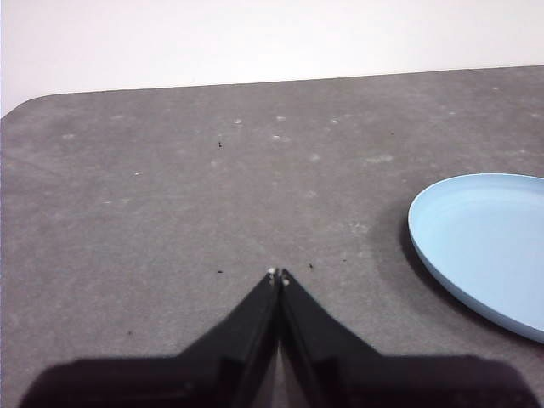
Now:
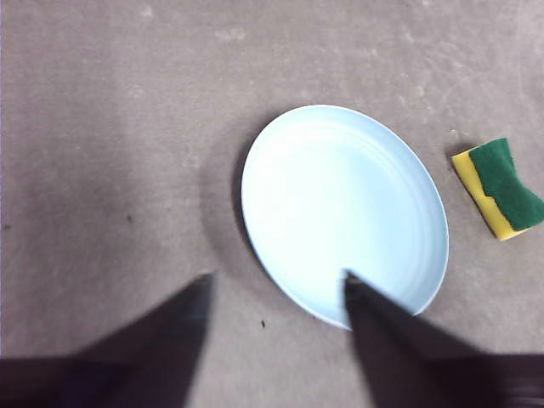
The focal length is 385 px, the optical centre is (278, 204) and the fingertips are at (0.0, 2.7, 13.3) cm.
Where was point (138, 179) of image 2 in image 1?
[316, 242]
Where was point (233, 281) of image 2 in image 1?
[421, 316]
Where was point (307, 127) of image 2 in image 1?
[466, 196]
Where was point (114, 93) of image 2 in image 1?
[295, 196]
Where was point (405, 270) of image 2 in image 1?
out of view
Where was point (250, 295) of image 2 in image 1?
[445, 330]
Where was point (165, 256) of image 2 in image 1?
[345, 292]
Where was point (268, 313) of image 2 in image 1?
[472, 346]
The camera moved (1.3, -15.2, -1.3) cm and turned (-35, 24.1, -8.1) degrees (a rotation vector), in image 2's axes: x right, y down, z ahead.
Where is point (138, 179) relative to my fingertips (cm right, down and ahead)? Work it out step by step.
Match in image 1: (316, 242)
Lens distortion: small
Without the rotation = (316, 242) rotated by (35, -24.1, 8.1) degrees = (150, -28)
Shift in y = -28 − 179 = -207 px
Pixels from centre = -28 − 204 = -232 px
Depth = (focal length × move down − pixels from centre × move ahead) / shift = (385 × (-15.2) − (-232) × (-1.3)) / (-207) = (-5852 − 301.6) / (-207) = -6153.6 / (-207) = 29.7 cm
Right of the camera = (x − centre x) × depth / focal length = (138 − 278) × 29.7 / 385 = -10.8 cm
Down from the camera = (y − centre y) × depth / focal length = (179 − 204) × 29.7 / 385 = -1.9 cm
Offset = (right, down, depth) − fingertips = (-10.8, -1.9, 29.7) − (0.0, 2.7, 13.3) = (-10.8, -4.6, 16.4) cm
If I closed now, would that point be between the fingertips? no
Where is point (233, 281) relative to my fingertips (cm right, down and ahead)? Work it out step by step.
Match in image 1: (421, 316)
Lens distortion: small
Without the rotation = (421, 316) rotated by (35, -24.1, 8.1) degrees = (250, 78)
Shift in y = 78 − 281 = -203 px
Pixels from centre = 78 − 204 = -126 px
Depth = (focal length × move down − pixels from centre × move ahead) / shift = (385 × (-15.2) − (-126) × (-1.3)) / (-203) = (-5852 − 163.8) / (-203) = -6015.8 / (-203) = 29.6 cm
Right of the camera = (x − centre x) × depth / focal length = (233 − 278) × 29.6 / 385 = -3.5 cm
Down from the camera = (y − centre y) × depth / focal length = (281 − 204) × 29.6 / 385 = 5.9 cm
Offset = (right, down, depth) − fingertips = (-3.5, 5.9, 29.6) − (0.0, 2.7, 13.3) = (-3.5, 3.2, 16.3) cm
If I closed now, would that point be between the fingertips? no
